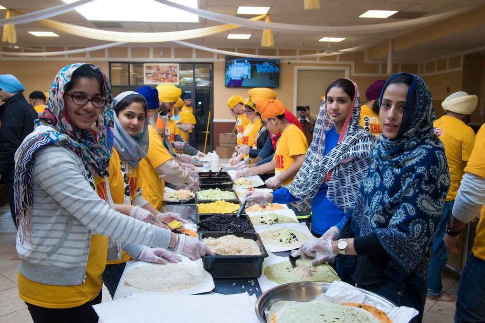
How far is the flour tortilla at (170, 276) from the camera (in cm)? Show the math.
Edge pixels: (124, 278), (204, 278)
Real size ~ 30.6 cm
Size in pixels = 204 - 124 = 80 px
Focal length ~ 350 px
Depth = focal length * real size / size in pixels = 350 * 30.6 / 80 = 133.9 cm
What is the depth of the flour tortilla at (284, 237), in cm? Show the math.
Edge pixels: (260, 236), (309, 236)
Real size ~ 24.8 cm
Size in pixels = 309 - 260 = 49 px
Depth = focal length * real size / size in pixels = 350 * 24.8 / 49 = 177.1 cm
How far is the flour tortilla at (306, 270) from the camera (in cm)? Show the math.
Edge pixels: (264, 272), (334, 270)
Real size ~ 27.9 cm
Size in pixels = sqrt((334 - 264)**2 + (272 - 270)**2) = 70 px
Depth = focal length * real size / size in pixels = 350 * 27.9 / 70 = 139.5 cm
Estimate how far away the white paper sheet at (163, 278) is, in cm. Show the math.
Edge pixels: (116, 287), (214, 282)
Real size ~ 35.1 cm
Size in pixels = sqrt((214 - 116)**2 + (287 - 282)**2) = 98 px
Depth = focal length * real size / size in pixels = 350 * 35.1 / 98 = 125.4 cm
